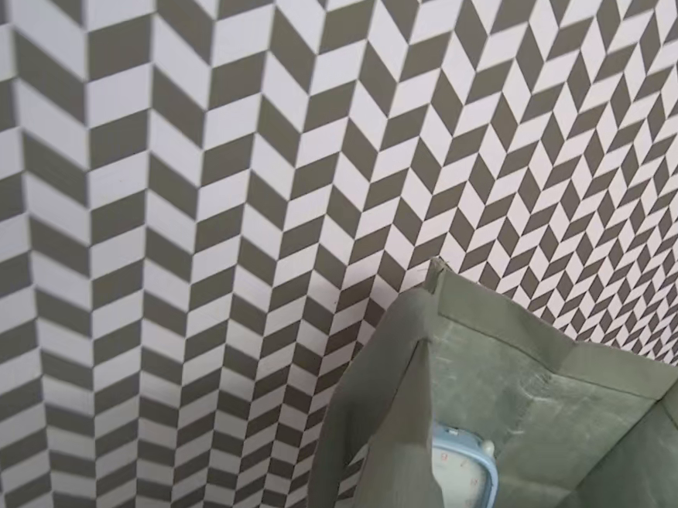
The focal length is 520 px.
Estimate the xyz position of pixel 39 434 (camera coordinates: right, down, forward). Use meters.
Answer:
(-0.196, 0.117, 0.380)

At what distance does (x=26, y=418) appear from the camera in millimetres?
370

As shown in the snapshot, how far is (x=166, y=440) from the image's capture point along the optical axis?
423mm

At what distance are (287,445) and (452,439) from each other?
18.1 cm

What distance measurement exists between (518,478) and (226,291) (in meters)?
0.267

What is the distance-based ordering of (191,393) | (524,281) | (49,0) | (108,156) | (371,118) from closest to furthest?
(49,0)
(108,156)
(371,118)
(191,393)
(524,281)

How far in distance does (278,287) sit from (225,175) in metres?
0.085

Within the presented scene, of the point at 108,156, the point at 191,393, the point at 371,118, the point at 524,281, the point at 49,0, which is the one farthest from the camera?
the point at 524,281

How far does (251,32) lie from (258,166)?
6.9cm

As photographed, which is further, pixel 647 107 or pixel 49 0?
pixel 647 107

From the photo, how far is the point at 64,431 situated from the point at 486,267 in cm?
34.3

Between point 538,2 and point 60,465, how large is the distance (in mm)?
441

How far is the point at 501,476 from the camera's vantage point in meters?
0.393

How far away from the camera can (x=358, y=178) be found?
0.372m

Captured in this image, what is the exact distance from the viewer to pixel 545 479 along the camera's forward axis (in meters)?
0.392

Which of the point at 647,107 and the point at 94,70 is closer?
the point at 94,70

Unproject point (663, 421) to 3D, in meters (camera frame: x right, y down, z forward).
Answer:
(0.236, 0.112, 0.330)

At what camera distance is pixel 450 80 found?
1.169ft

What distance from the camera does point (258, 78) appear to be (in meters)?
0.318

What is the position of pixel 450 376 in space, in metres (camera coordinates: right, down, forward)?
(0.079, 0.081, 0.352)

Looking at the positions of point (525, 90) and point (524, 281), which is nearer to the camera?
point (525, 90)

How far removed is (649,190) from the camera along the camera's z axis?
1.582 feet

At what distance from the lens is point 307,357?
0.432 metres
